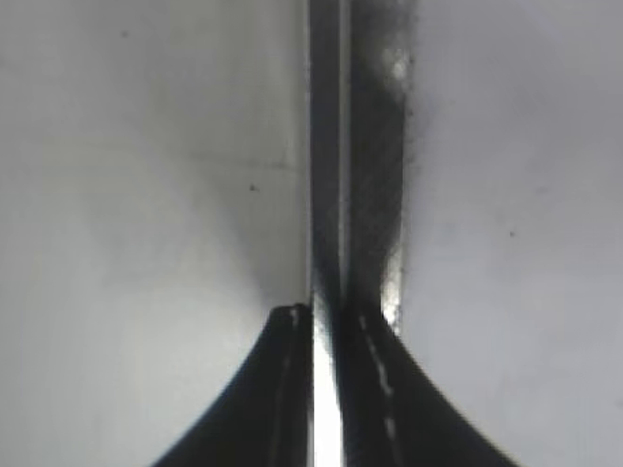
Let me know the depth of the surface at <374, 395>. [meters] A rough figure will do. Answer: Approximately 0.09 m.
Let me know the depth of the surface at <495, 27>. [meters] A rough figure will do. Answer: Approximately 0.10 m.
Let me know the depth of the surface at <170, 55>. [meters] A rough figure will do. Answer: Approximately 0.10 m.
Let me know the depth of the surface at <382, 425>. [meters] A rough figure will do. Answer: Approximately 0.08 m.
Let me know the depth of the surface at <475, 79>. [meters] A rough figure will do. Answer: Approximately 0.11 m.
Let me know the depth of the surface at <495, 463>. [meters] A rough figure will do. Answer: Approximately 0.07 m.
how far away is the surface at <211, 255> from the camera in this shot
[meters] A rough figure will do. Answer: 0.11 m.
